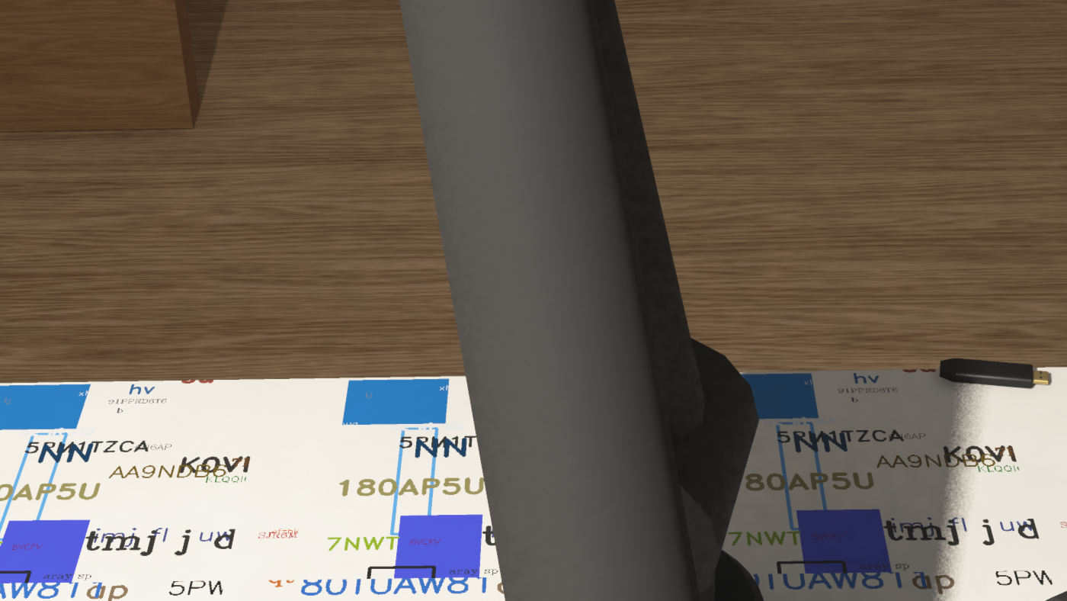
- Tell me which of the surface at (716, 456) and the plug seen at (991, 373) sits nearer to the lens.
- the surface at (716, 456)
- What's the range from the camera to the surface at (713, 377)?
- 27.5 in
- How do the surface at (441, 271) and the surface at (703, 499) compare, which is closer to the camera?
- the surface at (703, 499)
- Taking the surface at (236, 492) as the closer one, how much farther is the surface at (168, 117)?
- 83.2 in
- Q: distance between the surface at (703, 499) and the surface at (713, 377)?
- 2.2 in
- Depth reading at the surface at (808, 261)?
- 103.8 in
